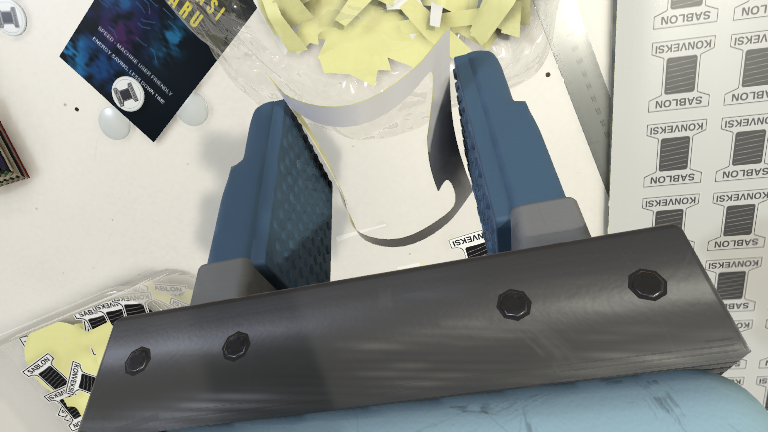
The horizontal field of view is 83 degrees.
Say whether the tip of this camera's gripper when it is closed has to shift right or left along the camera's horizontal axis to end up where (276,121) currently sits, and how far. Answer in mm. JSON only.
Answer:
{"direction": "left", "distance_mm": 28}

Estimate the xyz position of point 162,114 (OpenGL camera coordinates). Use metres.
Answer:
(-0.183, 0.084, -0.361)

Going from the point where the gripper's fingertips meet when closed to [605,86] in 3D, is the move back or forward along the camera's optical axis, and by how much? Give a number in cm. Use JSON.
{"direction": "forward", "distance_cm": 19.5}

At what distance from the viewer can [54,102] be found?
0.369 m

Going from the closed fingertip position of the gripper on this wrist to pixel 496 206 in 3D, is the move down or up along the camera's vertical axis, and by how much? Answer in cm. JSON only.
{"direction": "down", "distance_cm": 2.4}

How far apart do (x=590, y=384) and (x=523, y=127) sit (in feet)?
0.171

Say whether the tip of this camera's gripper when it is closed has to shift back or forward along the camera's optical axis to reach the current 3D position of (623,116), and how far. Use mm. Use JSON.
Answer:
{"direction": "forward", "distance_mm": 197}

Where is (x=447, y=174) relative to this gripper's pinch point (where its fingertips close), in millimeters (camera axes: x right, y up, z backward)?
(19, -13, -2)

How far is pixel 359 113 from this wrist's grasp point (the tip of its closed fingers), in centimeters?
3.7

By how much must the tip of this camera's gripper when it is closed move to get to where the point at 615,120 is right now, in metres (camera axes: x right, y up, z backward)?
(0.173, 0.046, -0.197)

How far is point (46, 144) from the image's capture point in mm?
381

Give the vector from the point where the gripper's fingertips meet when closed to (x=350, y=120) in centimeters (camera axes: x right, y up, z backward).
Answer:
(-0.7, -0.5, 3.5)

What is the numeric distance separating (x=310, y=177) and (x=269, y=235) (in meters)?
0.037

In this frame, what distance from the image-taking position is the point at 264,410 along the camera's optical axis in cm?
6.2

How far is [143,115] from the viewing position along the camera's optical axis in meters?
0.363

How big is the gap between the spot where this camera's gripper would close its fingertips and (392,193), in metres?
0.237

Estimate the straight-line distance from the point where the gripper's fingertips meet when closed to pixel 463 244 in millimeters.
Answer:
258

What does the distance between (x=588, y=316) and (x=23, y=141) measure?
47.9 cm

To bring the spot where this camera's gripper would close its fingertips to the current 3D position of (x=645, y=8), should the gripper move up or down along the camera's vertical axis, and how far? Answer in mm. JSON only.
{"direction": "up", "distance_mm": 119}

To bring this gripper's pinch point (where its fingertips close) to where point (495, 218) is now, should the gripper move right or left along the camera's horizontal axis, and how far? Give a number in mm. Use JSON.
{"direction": "right", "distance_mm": 20}
